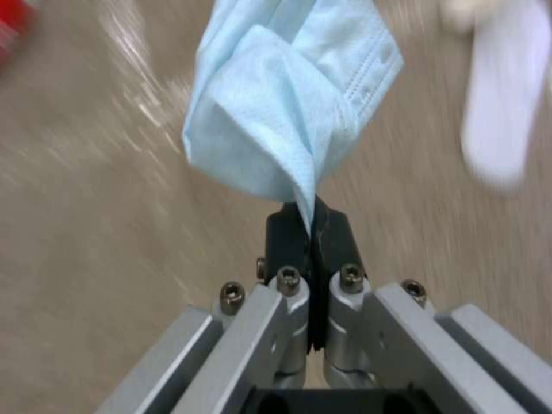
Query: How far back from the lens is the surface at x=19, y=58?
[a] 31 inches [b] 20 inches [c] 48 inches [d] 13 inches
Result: [d]
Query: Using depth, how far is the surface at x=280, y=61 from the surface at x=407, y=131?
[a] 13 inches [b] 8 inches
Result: [a]
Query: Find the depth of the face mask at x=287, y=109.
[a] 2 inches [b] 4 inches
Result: [b]
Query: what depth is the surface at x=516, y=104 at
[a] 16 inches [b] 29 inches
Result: [a]
